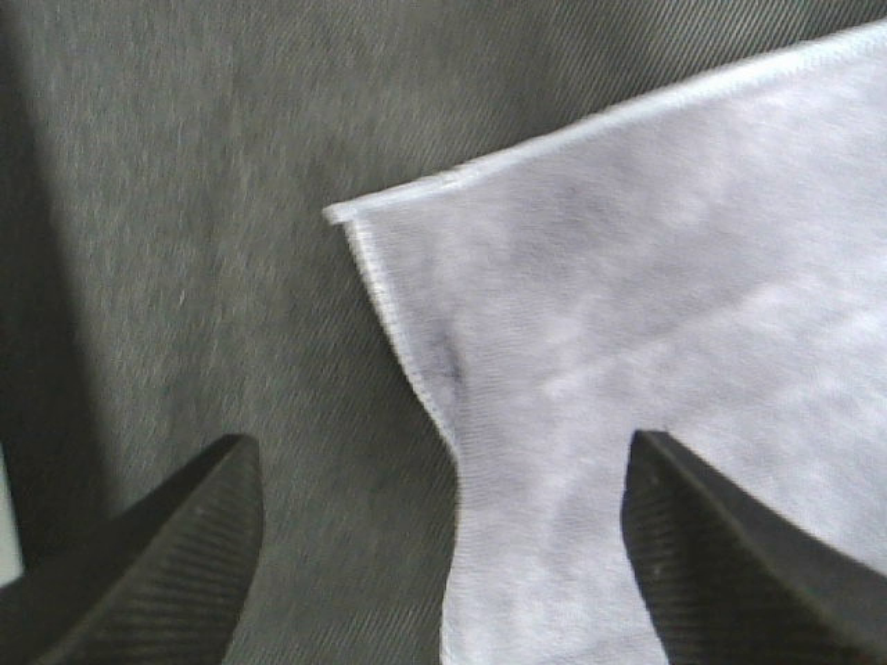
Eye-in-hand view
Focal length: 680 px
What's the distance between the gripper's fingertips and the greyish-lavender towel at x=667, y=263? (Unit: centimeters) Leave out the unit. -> 13.0
